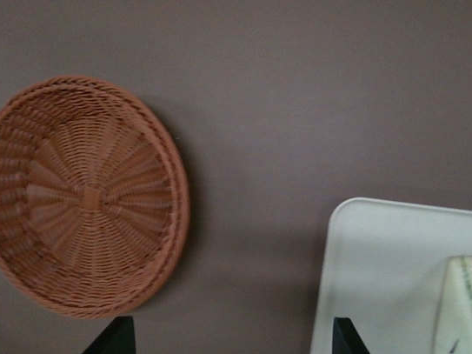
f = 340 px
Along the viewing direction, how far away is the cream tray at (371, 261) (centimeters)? 40.4 cm
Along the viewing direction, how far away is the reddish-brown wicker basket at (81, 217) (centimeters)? 45.4 cm
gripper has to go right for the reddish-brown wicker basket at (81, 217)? No
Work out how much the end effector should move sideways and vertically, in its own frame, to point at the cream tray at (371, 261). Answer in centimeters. 14.6 cm right; 4.5 cm down
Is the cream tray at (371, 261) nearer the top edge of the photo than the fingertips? Yes
